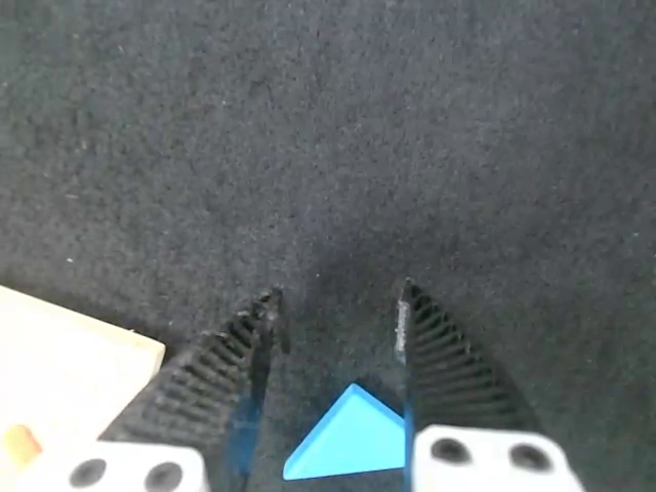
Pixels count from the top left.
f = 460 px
[request] How far does the camera sit from the blue triangle seen at (350, 438)? No need to be exact.
[reply] around 14 centimeters
[request] The wooden tray seen at (73, 360) vs the spot at pixel (463, 452), which is nearer the lens?
[reply] the spot at pixel (463, 452)
[request] Distance, the wooden tray seen at (73, 360) to the spot at pixel (463, 452)? No need to be exact.
[reply] around 12 centimeters
[request] Roughly how much farther back than the spot at pixel (426, 477) is the spot at pixel (627, 421)? No need to be exact.
[reply] around 7 centimeters
[request] The spot at pixel (78, 357) — depth? No need to be exact.
[reply] around 14 centimeters
